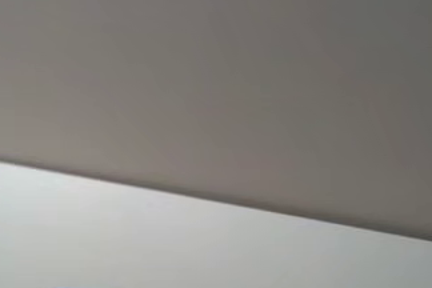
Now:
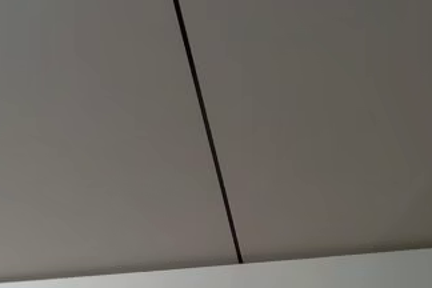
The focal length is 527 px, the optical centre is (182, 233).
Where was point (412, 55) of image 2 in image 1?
out of view
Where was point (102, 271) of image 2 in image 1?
[270, 207]
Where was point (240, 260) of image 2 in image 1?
out of view
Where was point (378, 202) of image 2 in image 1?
out of view
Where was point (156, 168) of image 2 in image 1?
[385, 109]
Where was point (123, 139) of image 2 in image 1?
[359, 64]
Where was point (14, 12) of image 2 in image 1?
out of view
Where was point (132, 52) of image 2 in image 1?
out of view
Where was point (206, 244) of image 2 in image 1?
[407, 210]
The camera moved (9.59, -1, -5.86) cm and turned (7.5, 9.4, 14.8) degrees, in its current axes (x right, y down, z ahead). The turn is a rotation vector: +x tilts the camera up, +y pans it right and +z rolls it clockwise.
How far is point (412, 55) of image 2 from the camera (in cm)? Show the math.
Match in image 1: out of view, so can't triangulate
Depth by eye: about 41.3 cm
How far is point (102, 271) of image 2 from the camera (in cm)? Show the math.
Match in image 1: (270, 207)
Lens distortion: small
Corrected for the turn = (270, 207) rotated by (-7.5, -9.4, -14.8) degrees = (183, 265)
Shift in x = 183 - 102 = 81 px
Pixels from centre = 183 - 182 = 1 px
Depth = (focal length * move right - pixels from centre * move ahead) / shift = (527 * 9.59 - 1 * (-5.86)) / 81 = (5053.93 - (-5.86)) / 81 = 5059.79 / 81 = 62.5 cm
